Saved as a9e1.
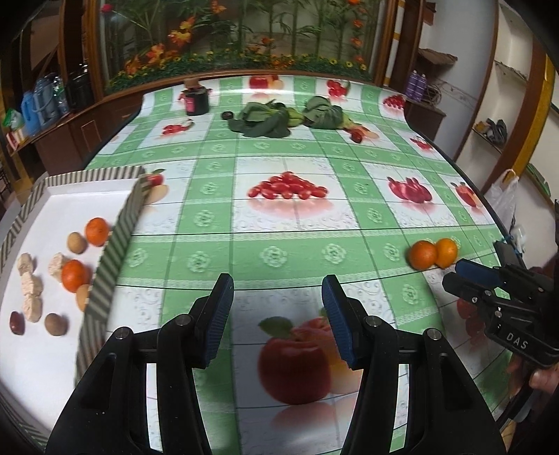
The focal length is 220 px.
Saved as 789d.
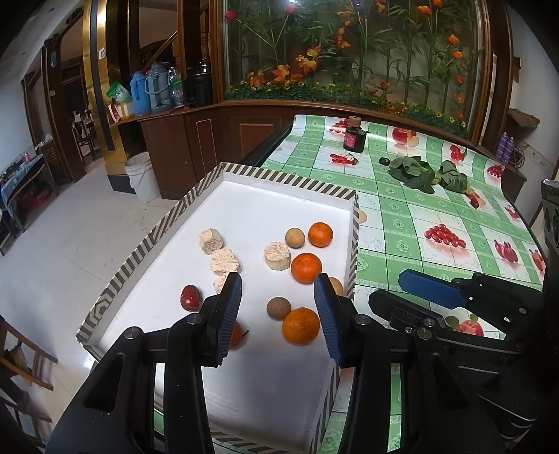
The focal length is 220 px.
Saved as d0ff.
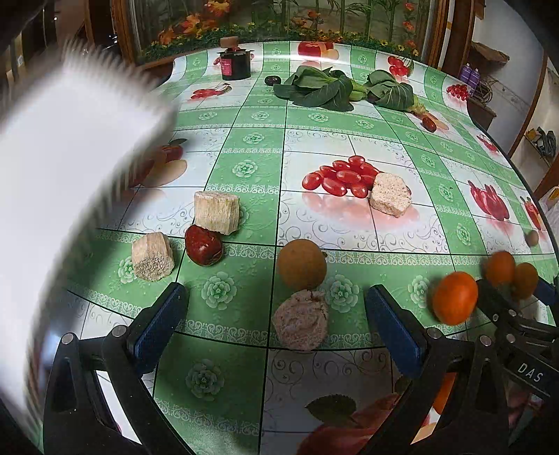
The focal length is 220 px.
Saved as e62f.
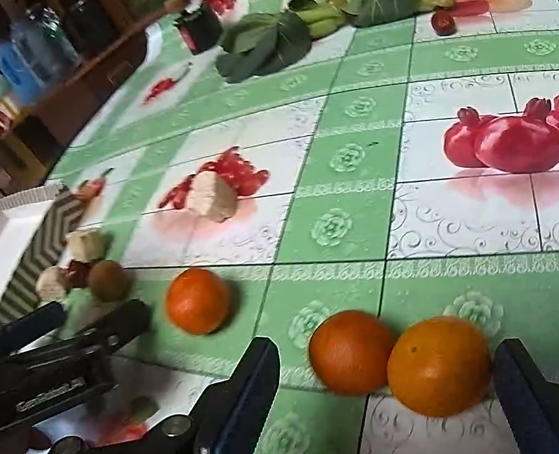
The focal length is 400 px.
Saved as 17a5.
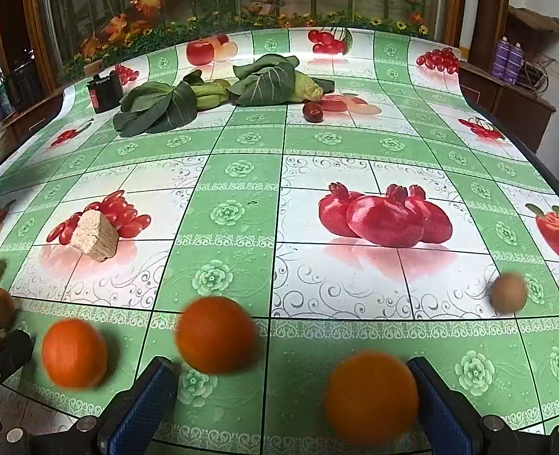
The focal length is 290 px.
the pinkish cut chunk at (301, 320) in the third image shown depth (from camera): 3.6 inches
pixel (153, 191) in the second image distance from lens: 65.4 inches
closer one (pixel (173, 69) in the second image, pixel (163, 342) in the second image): Pixel (163, 342) in the second image
